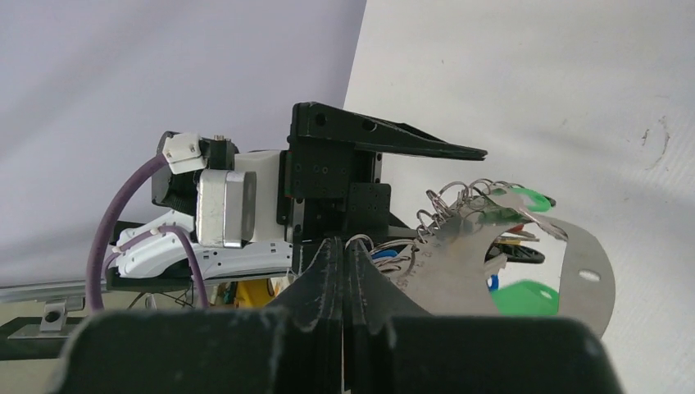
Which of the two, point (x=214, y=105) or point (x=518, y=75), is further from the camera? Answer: point (x=214, y=105)
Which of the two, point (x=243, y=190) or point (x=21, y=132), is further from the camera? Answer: point (x=21, y=132)
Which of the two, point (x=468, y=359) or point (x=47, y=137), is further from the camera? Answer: point (x=47, y=137)
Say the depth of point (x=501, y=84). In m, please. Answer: 0.462
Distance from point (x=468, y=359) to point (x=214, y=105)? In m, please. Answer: 0.841
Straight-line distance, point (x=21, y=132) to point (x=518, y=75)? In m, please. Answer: 0.871
